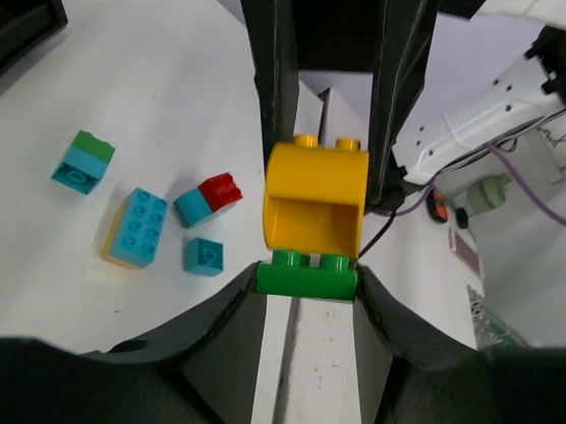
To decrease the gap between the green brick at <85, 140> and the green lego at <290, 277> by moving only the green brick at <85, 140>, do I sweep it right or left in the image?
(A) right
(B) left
(A) right
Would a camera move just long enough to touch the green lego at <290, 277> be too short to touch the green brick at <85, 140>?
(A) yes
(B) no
(A) yes
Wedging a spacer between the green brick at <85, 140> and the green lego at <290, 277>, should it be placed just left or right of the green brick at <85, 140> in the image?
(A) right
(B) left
(A) right
